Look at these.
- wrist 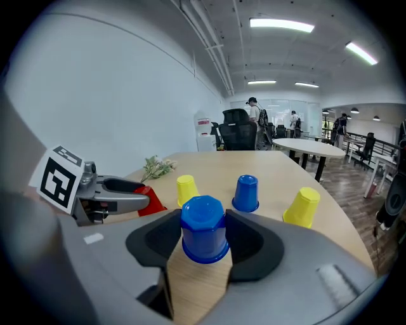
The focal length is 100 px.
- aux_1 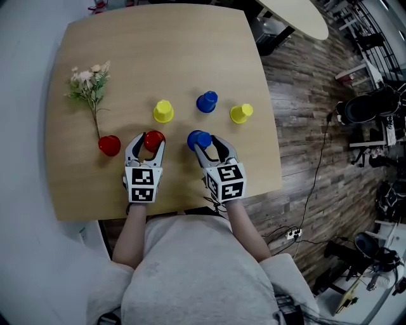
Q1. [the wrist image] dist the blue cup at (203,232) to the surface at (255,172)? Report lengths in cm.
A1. 39.6 cm.

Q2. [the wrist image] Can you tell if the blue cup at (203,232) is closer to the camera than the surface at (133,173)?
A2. Yes.

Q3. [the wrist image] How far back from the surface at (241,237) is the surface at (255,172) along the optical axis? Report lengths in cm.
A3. 32.8 cm.

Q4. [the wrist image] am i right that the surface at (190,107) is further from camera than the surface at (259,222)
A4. Yes.

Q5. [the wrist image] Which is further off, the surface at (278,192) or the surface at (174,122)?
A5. The surface at (174,122).

